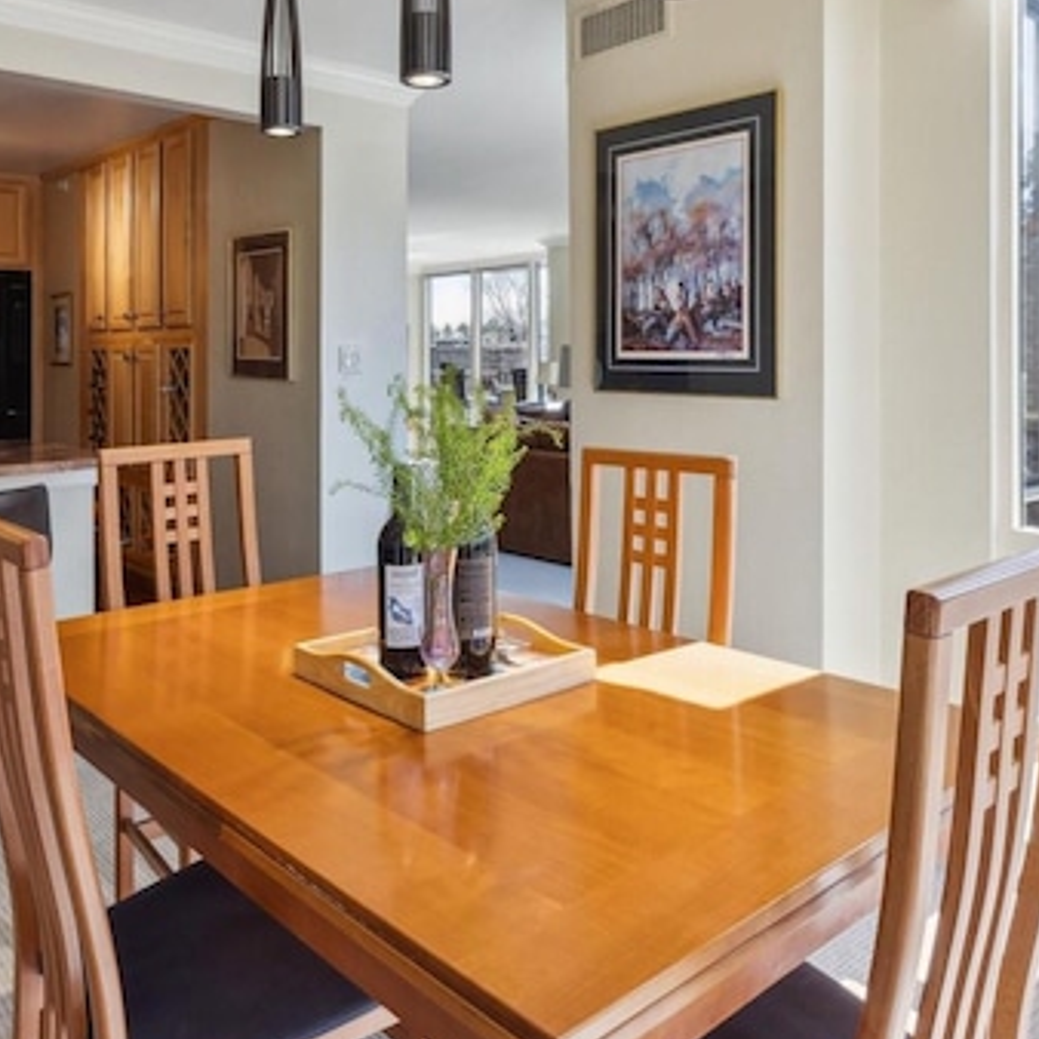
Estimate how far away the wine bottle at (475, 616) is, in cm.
161.3
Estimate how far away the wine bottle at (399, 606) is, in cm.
155.9
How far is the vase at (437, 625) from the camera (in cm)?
157.6
